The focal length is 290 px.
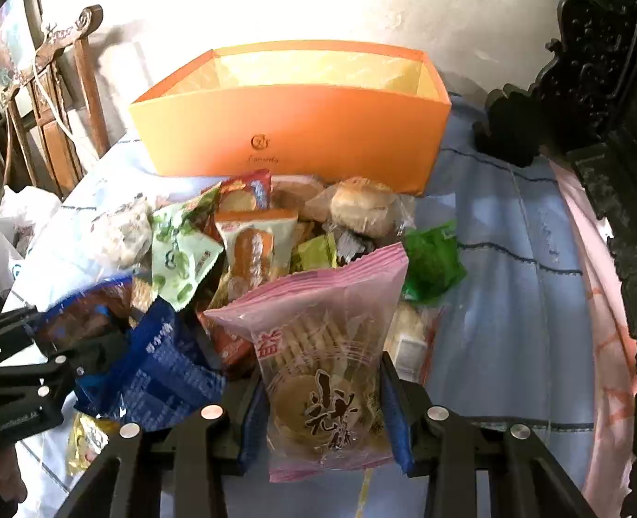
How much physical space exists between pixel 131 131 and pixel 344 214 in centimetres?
49.6

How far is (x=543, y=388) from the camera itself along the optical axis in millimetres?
171

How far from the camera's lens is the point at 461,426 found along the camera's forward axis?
6.4 cm

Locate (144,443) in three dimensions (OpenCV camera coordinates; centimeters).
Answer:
(-5.1, 5.2, 5.8)

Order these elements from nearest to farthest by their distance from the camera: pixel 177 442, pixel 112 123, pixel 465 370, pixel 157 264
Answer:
pixel 177 442, pixel 465 370, pixel 157 264, pixel 112 123

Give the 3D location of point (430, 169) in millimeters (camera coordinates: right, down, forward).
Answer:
(111, -92, 263)

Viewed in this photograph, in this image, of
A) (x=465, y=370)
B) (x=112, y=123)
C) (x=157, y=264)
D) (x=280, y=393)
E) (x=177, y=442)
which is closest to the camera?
(x=177, y=442)

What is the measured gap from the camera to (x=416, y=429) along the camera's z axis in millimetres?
68

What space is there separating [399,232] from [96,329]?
0.731 feet

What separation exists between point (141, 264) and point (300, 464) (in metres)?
0.209

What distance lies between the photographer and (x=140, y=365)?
0.485 feet

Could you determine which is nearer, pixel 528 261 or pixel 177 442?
pixel 177 442

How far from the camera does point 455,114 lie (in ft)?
1.260

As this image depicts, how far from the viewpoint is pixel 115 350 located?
134 mm

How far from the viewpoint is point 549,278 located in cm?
23.1

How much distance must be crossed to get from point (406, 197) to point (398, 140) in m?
0.068

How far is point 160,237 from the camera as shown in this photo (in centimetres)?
21.1

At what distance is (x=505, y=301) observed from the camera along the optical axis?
21.9 centimetres

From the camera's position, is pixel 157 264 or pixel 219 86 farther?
pixel 219 86

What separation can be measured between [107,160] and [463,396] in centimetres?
59.9

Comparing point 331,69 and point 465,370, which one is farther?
point 331,69

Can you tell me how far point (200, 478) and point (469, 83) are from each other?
1.742 feet

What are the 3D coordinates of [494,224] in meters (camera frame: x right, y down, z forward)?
(0.192, -0.042, 0.271)
